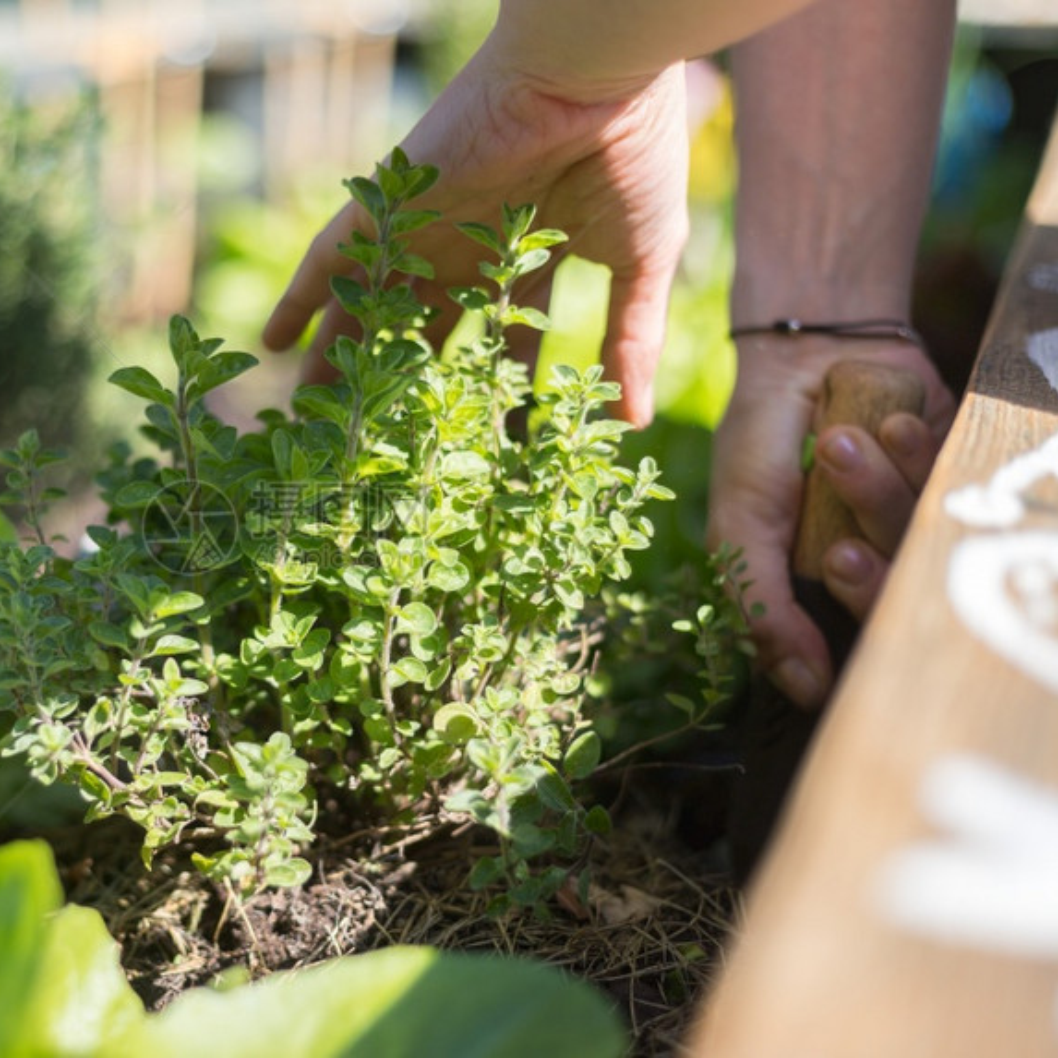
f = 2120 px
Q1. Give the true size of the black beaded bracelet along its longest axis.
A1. 7.0 centimetres

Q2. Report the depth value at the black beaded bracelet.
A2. 75.5 centimetres

